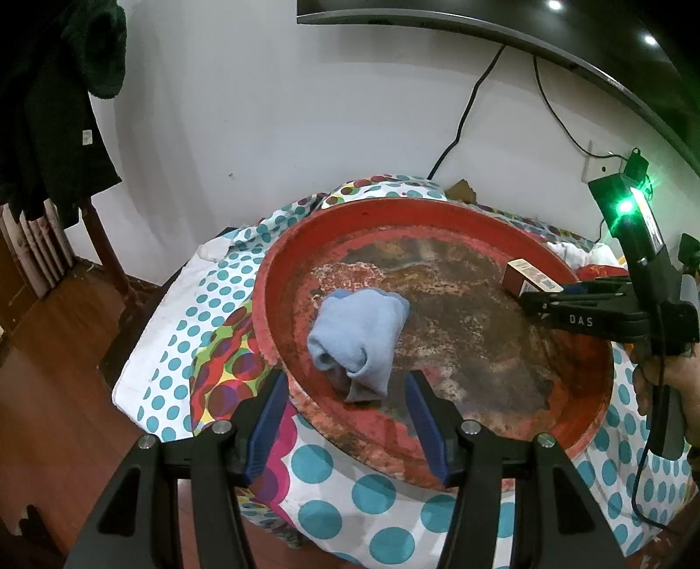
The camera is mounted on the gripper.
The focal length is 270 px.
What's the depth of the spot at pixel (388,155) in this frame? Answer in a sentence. The range from the camera to the spot at pixel (388,155) is 390 mm.
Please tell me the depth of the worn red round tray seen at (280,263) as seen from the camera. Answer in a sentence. Measured from the camera, the worn red round tray seen at (280,263) is 204 mm away.
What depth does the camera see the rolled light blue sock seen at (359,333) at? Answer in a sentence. Looking through the camera, the rolled light blue sock seen at (359,333) is about 135 mm away.
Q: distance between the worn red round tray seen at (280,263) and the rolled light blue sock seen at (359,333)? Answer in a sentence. Between the worn red round tray seen at (280,263) and the rolled light blue sock seen at (359,333), the distance is 101 mm.
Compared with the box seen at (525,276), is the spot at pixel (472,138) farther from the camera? Yes
